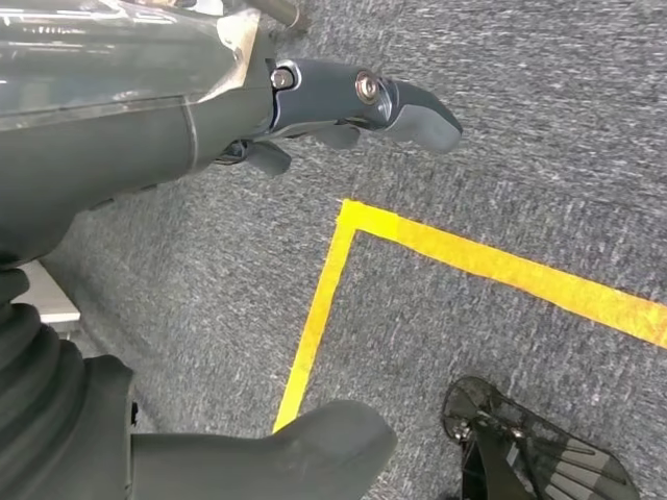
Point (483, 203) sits 52.1 centimeters from the camera.
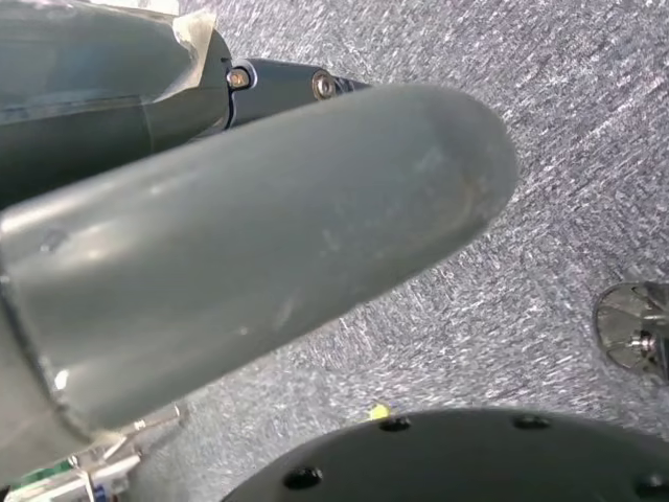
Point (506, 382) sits 52.9 centimeters from the camera.
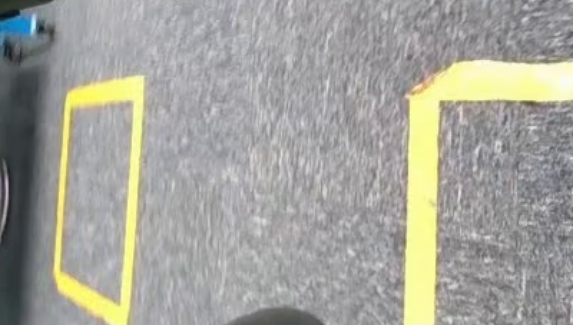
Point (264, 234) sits 77.4 centimeters from the camera.
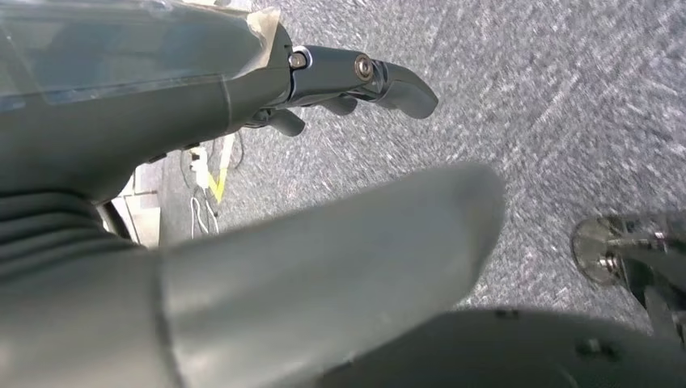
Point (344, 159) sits 72.0 centimeters from the camera.
